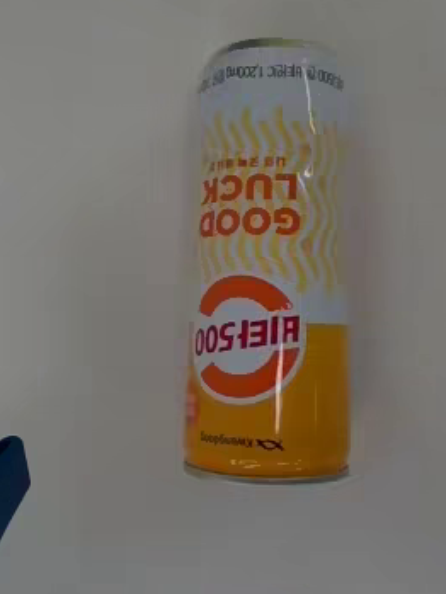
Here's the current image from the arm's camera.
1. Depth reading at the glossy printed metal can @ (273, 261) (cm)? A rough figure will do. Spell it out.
nineteen centimetres
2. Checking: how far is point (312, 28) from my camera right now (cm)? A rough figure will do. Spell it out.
twenty-four centimetres
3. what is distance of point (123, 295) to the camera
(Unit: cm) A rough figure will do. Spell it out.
twenty-five centimetres
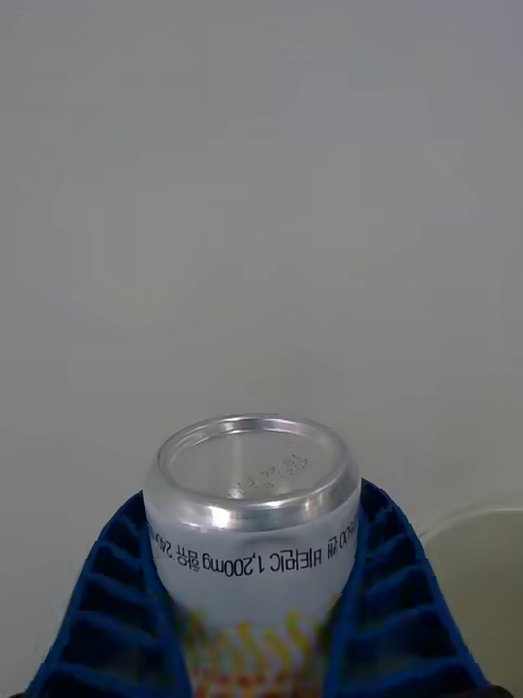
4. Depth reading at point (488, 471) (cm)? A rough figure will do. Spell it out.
thirty-two centimetres
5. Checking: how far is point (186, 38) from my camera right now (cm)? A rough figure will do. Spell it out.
twenty-three centimetres
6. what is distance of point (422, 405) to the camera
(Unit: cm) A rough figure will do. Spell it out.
twenty-nine centimetres
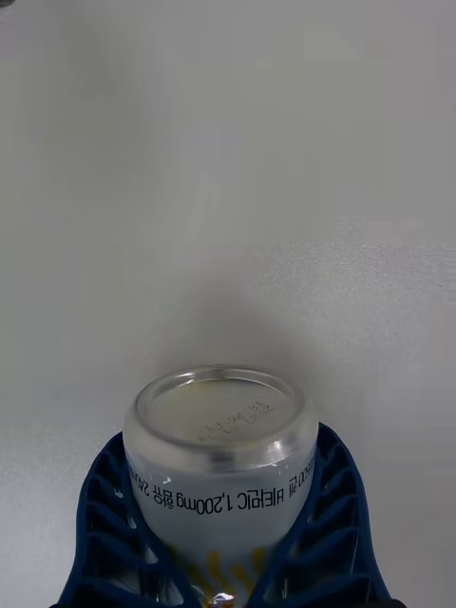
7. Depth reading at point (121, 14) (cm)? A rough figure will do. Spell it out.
twelve centimetres
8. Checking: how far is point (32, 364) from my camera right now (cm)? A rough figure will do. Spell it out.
fourteen centimetres
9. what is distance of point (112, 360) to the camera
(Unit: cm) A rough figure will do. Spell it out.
thirteen centimetres
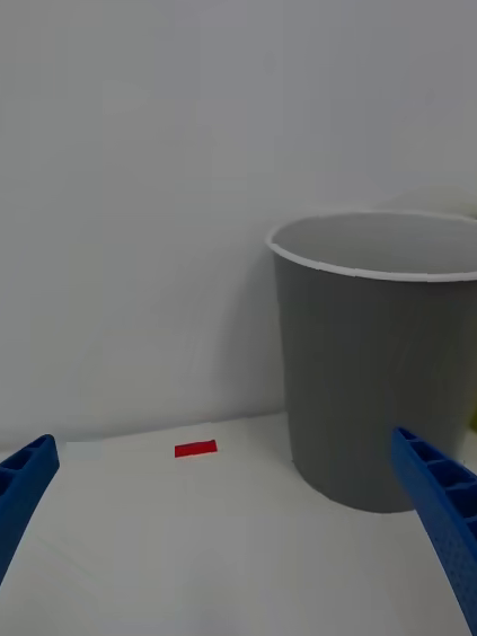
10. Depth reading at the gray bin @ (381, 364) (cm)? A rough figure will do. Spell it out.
thirty-two centimetres
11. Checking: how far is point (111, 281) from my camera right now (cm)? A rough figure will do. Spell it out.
forty-three centimetres
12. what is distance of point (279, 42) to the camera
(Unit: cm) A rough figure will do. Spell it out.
thirty-eight centimetres
